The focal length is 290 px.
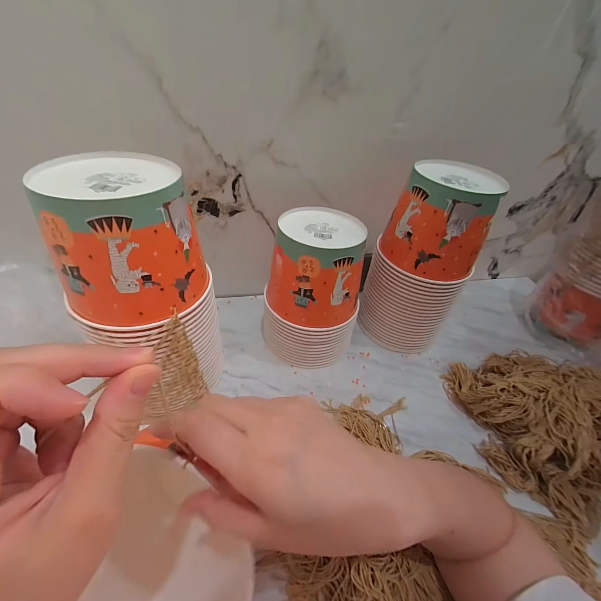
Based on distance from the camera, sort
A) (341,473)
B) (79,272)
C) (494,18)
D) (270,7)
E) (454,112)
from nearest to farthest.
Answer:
1. (341,473)
2. (79,272)
3. (270,7)
4. (494,18)
5. (454,112)

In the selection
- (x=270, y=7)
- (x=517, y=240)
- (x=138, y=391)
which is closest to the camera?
(x=138, y=391)

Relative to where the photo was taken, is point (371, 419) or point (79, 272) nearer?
point (79, 272)

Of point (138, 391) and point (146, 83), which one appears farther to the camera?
point (146, 83)

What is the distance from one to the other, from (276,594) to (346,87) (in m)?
0.64

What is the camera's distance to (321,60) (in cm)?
40.2

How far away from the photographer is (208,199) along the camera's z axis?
0.49 meters

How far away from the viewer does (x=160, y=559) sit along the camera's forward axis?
0.969 feet

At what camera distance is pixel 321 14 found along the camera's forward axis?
374mm

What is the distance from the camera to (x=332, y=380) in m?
0.49

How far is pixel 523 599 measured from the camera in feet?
0.72

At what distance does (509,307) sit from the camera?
2.239 feet

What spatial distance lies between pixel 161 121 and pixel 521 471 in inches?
27.08

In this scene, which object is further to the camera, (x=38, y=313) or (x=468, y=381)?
(x=468, y=381)

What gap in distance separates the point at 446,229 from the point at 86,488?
1.443ft

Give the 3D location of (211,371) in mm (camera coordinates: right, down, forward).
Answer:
(-137, 108, 443)

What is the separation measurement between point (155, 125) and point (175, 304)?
0.28 meters

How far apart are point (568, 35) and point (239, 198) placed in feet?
1.86

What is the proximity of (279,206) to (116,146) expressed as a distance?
25.6 centimetres

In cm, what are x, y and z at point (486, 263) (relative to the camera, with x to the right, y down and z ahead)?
(47.2, -9.4, 73.7)

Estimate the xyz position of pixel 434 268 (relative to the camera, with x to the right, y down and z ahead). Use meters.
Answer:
(0.200, -0.048, 0.433)

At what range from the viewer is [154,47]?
1.188 feet

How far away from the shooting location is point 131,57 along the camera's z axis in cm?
36.6
